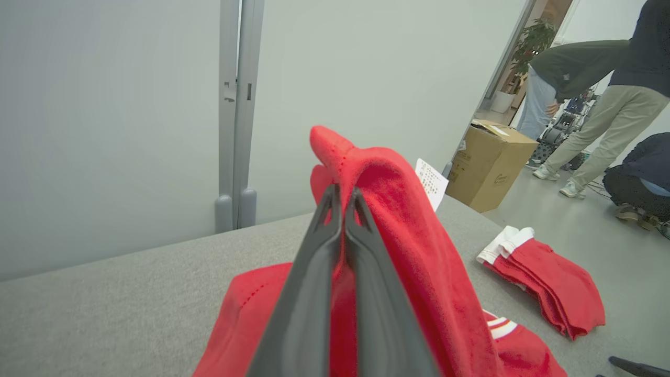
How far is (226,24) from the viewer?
0.433 meters

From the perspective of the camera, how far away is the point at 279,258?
30.6 centimetres

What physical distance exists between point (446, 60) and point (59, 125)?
0.929m

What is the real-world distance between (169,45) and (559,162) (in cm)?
248.7

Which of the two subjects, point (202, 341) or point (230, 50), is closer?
point (202, 341)

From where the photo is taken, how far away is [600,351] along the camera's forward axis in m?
0.293

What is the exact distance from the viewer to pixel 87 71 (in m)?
0.355

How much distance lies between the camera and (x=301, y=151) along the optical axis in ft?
2.177

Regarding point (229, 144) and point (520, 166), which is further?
point (520, 166)

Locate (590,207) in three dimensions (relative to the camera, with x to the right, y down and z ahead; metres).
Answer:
(1.796, 0.191, 1.710)

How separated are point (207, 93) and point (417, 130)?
674 millimetres

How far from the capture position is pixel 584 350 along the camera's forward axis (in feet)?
0.947

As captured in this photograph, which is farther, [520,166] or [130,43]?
[520,166]

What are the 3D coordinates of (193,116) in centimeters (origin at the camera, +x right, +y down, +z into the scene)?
(-26.3, -11.9, 47.1)

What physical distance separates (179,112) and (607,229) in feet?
7.314

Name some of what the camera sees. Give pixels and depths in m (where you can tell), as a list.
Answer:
- red garment [408,231]
- cardboard box [489,165]: 1.072 m

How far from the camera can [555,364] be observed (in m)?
0.234

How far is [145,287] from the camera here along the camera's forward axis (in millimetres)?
243
